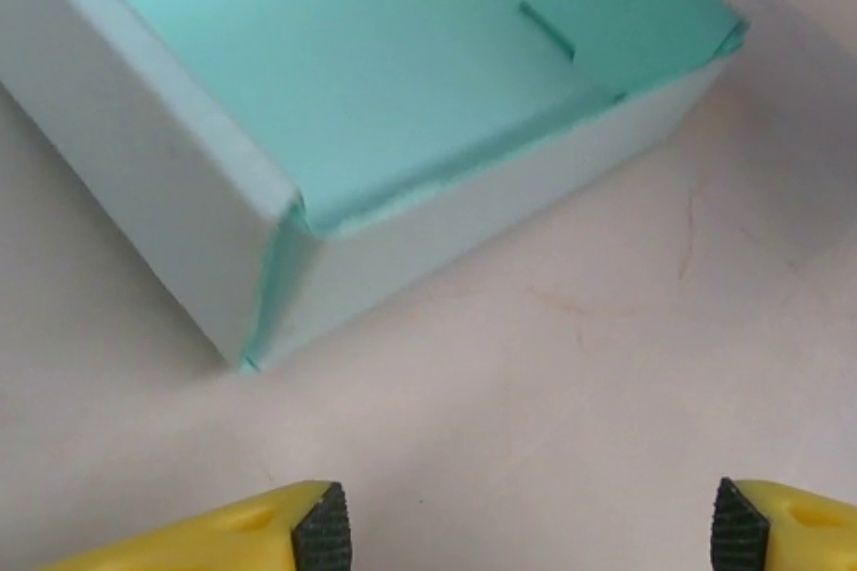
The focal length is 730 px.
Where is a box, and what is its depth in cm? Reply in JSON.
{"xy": [323, 39], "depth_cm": 19.3}
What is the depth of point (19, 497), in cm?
10.5
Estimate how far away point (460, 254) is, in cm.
16.4
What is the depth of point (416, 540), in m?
0.125
